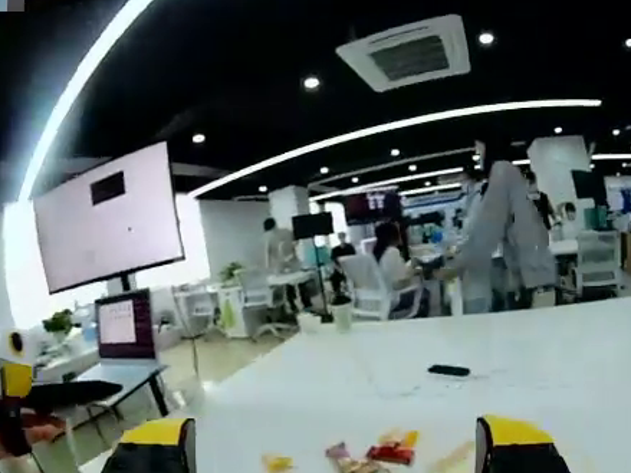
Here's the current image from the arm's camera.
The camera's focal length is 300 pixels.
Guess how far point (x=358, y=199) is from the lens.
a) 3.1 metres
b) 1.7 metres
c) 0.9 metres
a
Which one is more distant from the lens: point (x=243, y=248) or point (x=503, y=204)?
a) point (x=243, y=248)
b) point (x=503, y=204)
a
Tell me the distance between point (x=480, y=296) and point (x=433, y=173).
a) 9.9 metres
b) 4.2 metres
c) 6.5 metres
b
